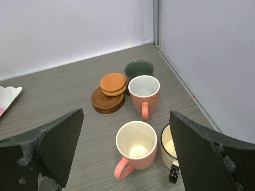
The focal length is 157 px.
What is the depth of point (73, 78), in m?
0.637
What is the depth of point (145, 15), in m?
0.686
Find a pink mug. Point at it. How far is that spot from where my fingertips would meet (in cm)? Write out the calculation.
Where the fingertips would meet: pixel (125, 114), depth ≈ 14.9 cm
Pink mug: pixel (135, 147), depth ≈ 37.4 cm
Ahead = object depth - fingertip depth = 37.4 - 14.9 = 22.5 cm
Right of the fingertips ≈ 2.2 cm
Down from the fingertips ≈ 10.8 cm
Total distance = √(ahead² + right² + down²) = √(22.5² + 2.2² + 10.8²) = 25.1 cm
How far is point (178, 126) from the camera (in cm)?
12.3
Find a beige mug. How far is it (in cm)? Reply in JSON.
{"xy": [169, 147], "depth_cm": 36.0}
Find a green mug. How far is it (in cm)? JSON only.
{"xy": [139, 69], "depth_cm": 51.1}
